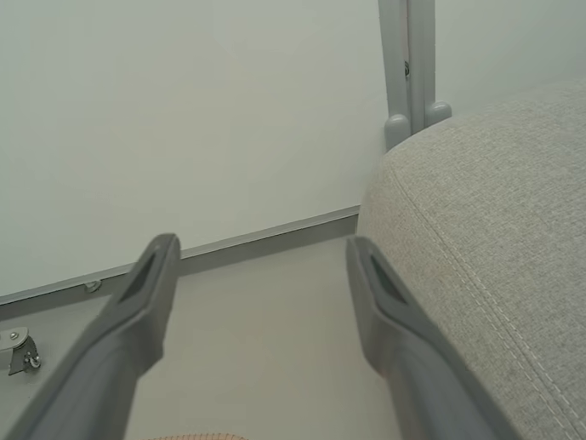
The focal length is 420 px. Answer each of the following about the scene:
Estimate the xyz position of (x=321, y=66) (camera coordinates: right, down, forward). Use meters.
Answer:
(0.043, -0.239, 0.671)

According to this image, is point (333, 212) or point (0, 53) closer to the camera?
point (0, 53)

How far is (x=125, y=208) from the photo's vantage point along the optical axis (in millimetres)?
754

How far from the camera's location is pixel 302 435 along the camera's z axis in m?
0.564

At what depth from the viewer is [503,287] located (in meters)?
0.270

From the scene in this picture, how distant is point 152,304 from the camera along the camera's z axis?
3.32 inches

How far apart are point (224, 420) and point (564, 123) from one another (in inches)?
21.83

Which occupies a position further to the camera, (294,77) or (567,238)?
(294,77)

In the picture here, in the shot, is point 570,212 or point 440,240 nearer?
point 570,212

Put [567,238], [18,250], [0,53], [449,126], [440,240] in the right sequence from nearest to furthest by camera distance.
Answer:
[567,238] < [440,240] < [449,126] < [0,53] < [18,250]

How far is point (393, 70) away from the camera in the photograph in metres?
0.691

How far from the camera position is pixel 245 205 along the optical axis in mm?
785

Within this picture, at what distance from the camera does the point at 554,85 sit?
0.439 m

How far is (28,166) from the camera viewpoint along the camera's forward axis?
68.4 centimetres

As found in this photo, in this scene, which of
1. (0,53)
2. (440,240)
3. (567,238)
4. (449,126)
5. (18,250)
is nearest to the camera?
(567,238)

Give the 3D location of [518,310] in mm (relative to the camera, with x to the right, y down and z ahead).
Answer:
(133, 54, 255)

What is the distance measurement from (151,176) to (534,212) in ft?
1.982

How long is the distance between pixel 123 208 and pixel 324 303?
0.414m

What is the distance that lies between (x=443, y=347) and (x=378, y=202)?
0.361 meters

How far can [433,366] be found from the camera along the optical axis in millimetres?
72

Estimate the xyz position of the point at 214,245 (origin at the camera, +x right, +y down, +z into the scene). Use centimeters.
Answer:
(-15.9, 5.1, 82.5)

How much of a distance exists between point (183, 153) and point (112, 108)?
0.134m

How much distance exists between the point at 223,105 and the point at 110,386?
2.145ft
